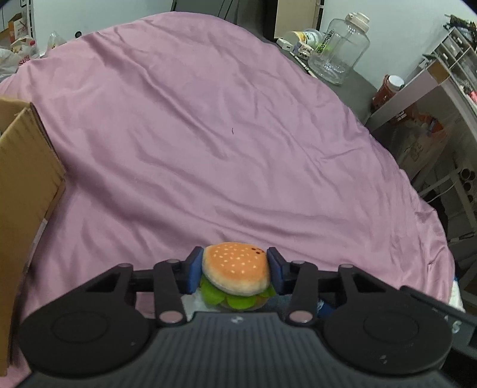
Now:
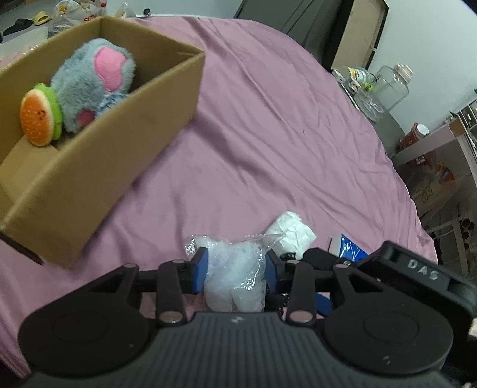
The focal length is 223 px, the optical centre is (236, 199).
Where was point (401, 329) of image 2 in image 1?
on the gripper
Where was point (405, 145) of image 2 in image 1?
[381, 103]
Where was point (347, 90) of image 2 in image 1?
[298, 57]
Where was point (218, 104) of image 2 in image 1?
[109, 139]
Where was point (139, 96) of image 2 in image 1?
out of view
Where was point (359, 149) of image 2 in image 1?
[320, 129]
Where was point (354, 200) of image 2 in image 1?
[322, 204]
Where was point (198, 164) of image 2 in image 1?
[89, 235]
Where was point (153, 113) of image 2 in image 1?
out of view
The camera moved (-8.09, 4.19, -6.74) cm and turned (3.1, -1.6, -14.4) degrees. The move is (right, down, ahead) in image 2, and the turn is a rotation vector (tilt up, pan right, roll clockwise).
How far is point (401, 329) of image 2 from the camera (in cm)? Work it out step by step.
In image 1: it moves with the camera, so can't triangulate
Depth: about 4.3 cm
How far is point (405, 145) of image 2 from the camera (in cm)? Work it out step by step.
In image 1: (381, 103)
Lens distortion: too large to triangulate
Depth: about 55.4 cm
